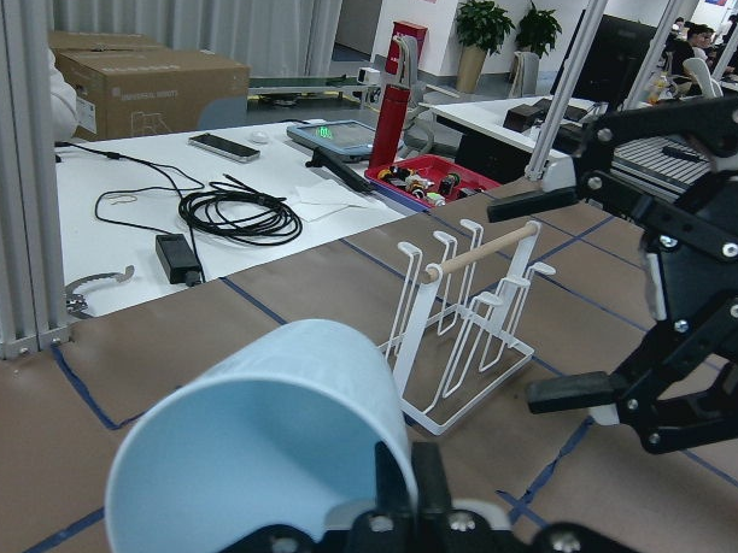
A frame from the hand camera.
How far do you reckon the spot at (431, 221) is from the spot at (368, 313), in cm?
About 37 centimeters.
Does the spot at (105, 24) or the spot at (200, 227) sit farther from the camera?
The spot at (105, 24).
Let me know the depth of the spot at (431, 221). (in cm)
About 108 centimeters.
